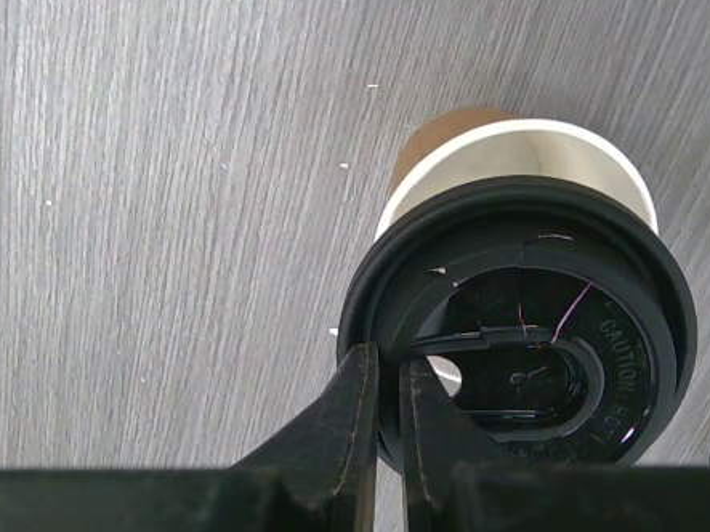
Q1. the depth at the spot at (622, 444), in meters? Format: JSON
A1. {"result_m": 0.14}

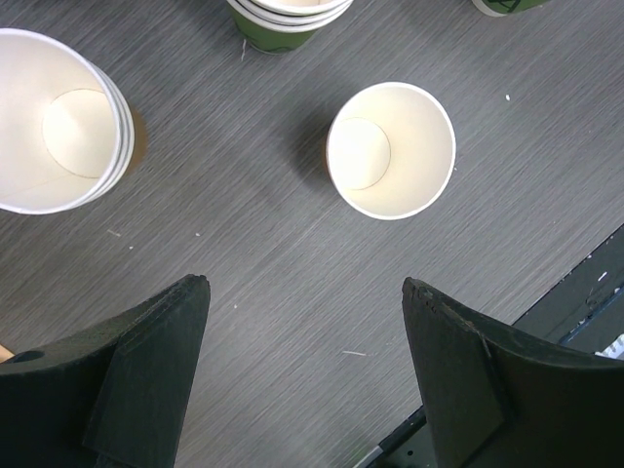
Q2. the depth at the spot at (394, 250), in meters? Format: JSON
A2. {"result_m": 0.36}

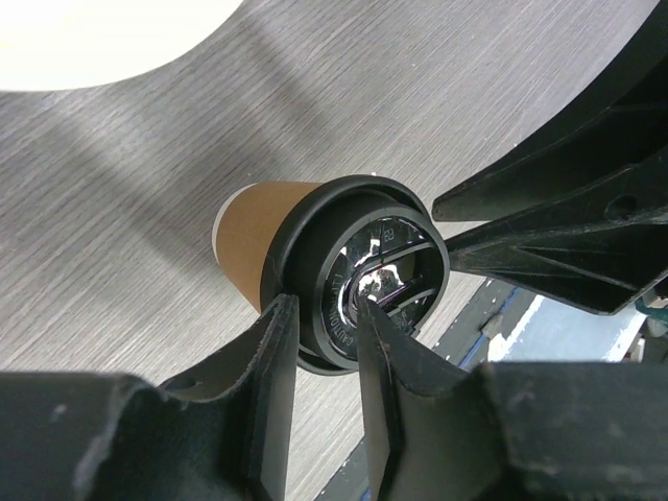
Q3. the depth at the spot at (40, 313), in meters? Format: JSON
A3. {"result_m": 0.18}

